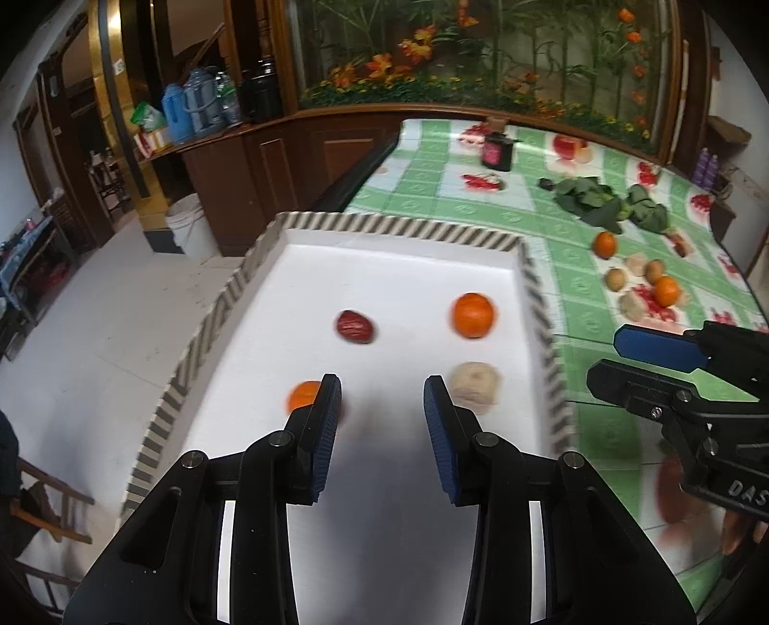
To carry something from the red date over to the beige chunk, which direction in the camera image does the arm travel, left or right?
right
Which side of the beige chunk, left or right as the camera sees it, would you poke so that it slides closer to the red date?
right
